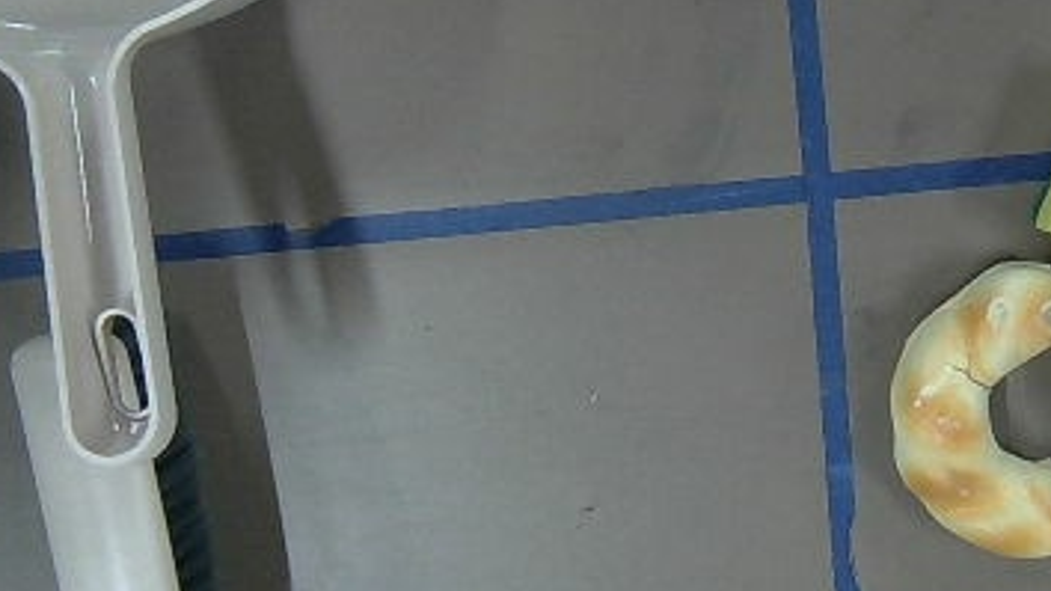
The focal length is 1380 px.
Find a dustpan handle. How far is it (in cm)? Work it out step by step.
Position in the image: (87, 176)
Edges: (69, 54), (123, 463)
Size in the image = √((123 - 69)² + (463 - 54)²) = 413 px
Physical size ≈ 12.6 cm
Depth = focal length · physical size / size in the image = 1380 · 12.6 / 413 = 42.1 cm
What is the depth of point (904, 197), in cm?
49.0
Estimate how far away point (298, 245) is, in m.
0.489
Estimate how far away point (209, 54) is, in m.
0.479
